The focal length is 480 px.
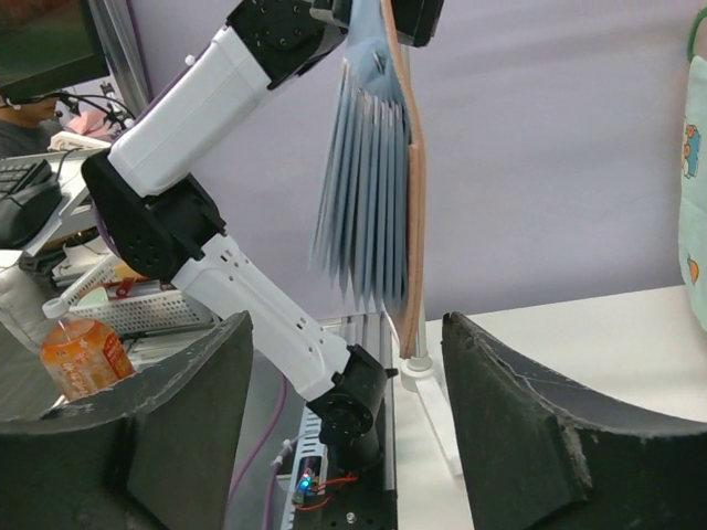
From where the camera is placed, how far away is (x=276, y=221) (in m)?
0.791

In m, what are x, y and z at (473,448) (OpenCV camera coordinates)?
(0.028, 0.043, 0.112)

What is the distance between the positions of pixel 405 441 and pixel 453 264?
0.317 meters

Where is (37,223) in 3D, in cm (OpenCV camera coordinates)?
(-35.2, -4.6, 52.6)

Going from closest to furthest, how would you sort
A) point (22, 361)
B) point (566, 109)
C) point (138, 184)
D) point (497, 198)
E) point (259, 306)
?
point (138, 184), point (259, 306), point (566, 109), point (497, 198), point (22, 361)

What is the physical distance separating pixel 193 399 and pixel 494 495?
63 mm

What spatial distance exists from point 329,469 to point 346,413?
0.118 m

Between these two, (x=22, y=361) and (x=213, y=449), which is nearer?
(x=213, y=449)

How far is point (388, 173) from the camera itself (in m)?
0.117

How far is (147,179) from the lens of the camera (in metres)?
0.417

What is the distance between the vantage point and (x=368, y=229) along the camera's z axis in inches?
4.66

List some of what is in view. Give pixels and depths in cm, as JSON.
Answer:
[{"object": "card holder", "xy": [384, 188], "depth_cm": 11.7}]

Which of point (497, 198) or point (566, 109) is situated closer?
point (566, 109)

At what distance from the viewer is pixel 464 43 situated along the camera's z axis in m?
0.643

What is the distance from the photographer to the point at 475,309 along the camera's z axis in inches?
32.99

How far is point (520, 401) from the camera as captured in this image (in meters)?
0.082

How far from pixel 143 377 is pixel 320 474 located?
1.744ft

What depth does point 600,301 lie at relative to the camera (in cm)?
76.2
